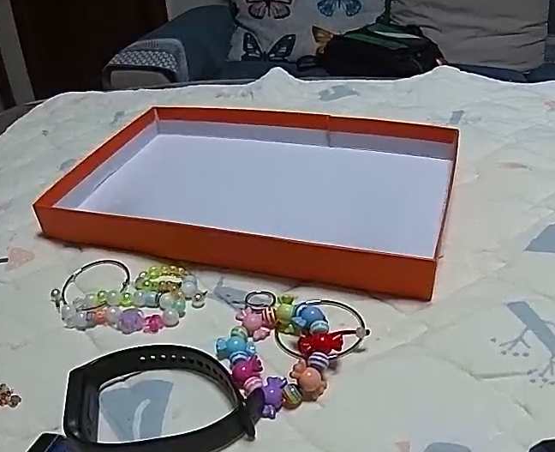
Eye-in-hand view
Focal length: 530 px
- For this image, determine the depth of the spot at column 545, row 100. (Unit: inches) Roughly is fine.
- 21 in
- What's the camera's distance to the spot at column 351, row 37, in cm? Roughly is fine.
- 165 cm
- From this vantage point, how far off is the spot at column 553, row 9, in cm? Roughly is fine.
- 172 cm
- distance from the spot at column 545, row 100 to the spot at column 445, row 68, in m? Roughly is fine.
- 0.13 m
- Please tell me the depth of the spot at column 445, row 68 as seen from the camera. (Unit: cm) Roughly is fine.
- 60 cm
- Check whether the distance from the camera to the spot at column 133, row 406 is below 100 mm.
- nope
